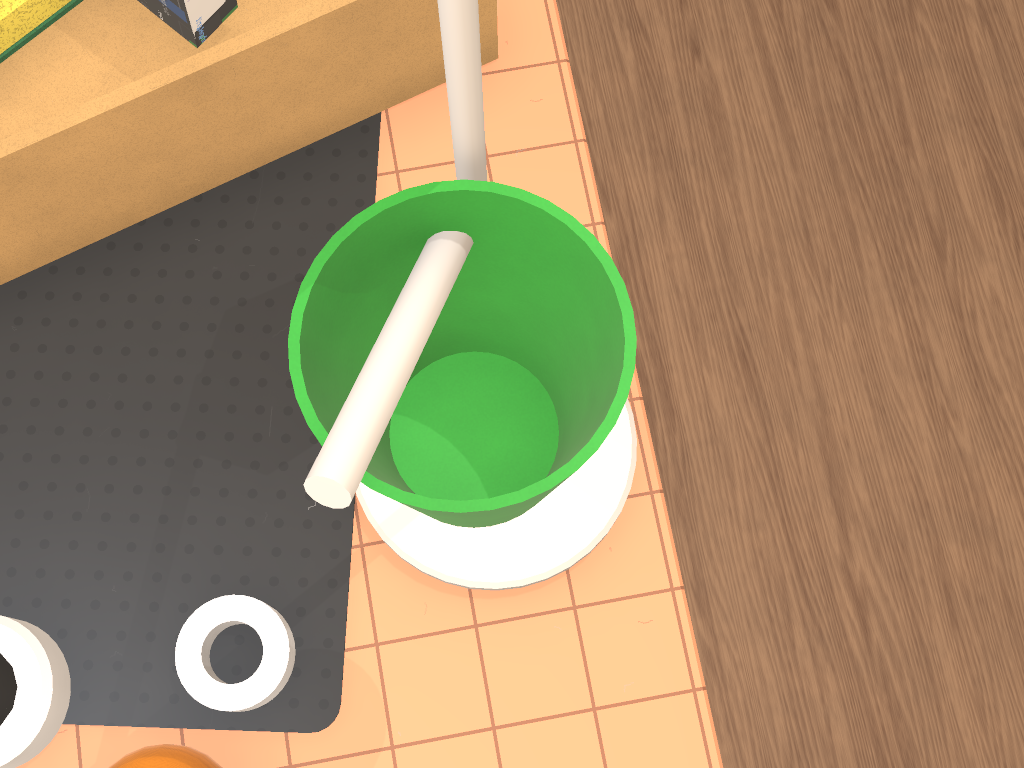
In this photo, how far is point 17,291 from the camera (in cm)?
73.4

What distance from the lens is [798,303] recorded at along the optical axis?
1692 millimetres

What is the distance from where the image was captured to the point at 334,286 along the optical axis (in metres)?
0.35

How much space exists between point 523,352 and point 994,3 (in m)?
1.63

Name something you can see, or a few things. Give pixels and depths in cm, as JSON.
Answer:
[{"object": "cup", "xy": [486, 356], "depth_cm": 43.5}]

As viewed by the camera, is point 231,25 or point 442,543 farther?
point 231,25

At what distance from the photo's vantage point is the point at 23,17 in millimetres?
753

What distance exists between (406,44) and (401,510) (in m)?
0.26

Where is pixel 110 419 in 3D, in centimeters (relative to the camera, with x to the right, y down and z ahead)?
(-22.4, 2.0, 71.4)

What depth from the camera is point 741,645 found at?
1.57m

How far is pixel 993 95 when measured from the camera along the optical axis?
1772 mm

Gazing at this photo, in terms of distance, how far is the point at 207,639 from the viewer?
0.67 meters

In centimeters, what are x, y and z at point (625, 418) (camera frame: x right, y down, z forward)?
(6.2, 1.9, 69.8)

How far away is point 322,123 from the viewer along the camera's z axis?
2.437ft

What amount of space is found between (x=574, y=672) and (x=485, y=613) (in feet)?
0.19

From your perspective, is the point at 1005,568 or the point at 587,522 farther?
the point at 1005,568

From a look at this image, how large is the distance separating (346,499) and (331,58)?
0.43 meters

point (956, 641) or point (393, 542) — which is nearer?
point (393, 542)
